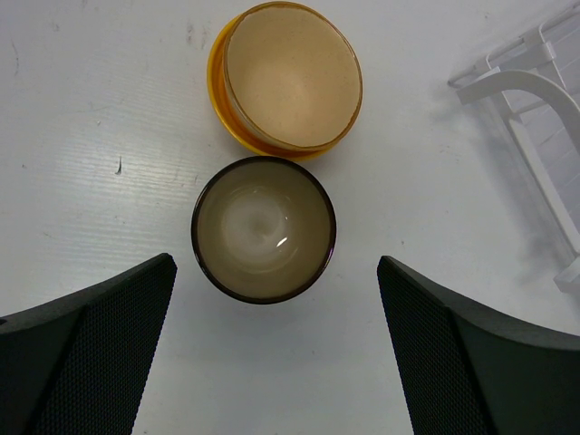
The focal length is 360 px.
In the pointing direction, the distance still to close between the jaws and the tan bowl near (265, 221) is 4.7 inches.
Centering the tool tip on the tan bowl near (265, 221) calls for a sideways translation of 0.7 inches to the left.
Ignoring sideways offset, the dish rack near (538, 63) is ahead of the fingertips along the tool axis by 7.8 inches.
